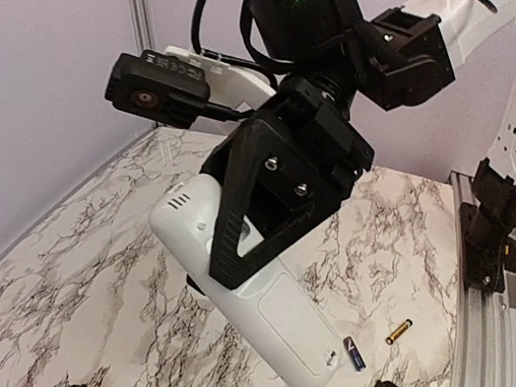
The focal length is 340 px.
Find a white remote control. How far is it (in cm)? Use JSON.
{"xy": [269, 309], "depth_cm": 16.7}
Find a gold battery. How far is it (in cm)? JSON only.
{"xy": [407, 323], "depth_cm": 37.0}
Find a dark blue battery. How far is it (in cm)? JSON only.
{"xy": [360, 360], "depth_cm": 34.5}
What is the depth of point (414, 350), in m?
0.350
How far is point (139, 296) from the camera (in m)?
0.450
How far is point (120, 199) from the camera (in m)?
0.622
